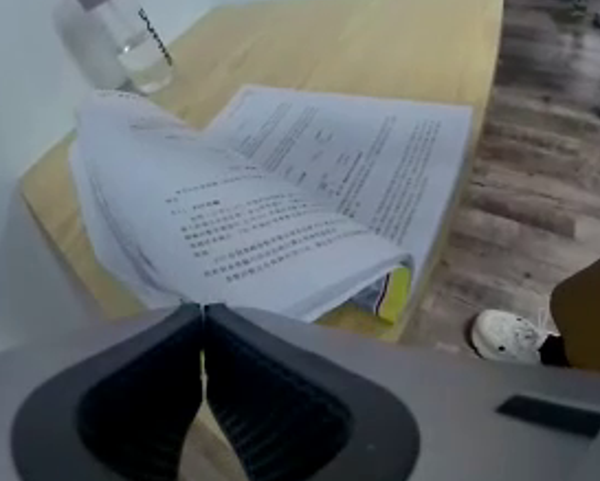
- Tell me how far it is between the surface at column 497, row 233 and the surface at column 387, row 211. Give it in inches. No need to be exact. Digits only.
= 35
- Tell me how far it is between the surface at column 464, row 12 and the surface at column 86, row 69. Give it in inches. No need to be exact. Digits only.
= 25
- Tell me how far it is between the surface at column 370, row 295 and the surface at column 49, row 275. Give it in inches. No need to be exact. Digits only.
= 26
- I need to know if the surface at column 420, row 262 is closer than 5.4 in to the camera.
= no
- Say which is more distant from the camera: the surface at column 370, row 295 or the surface at column 464, row 12.
= surface at column 464, row 12
- What's the distance to the surface at column 86, row 69 from the camera position in inches? No need to be exact. Digits only.
= 18
- Depth estimate for the surface at column 49, row 275, please. Give it in inches. No need to be exact. Digits only.
= 23
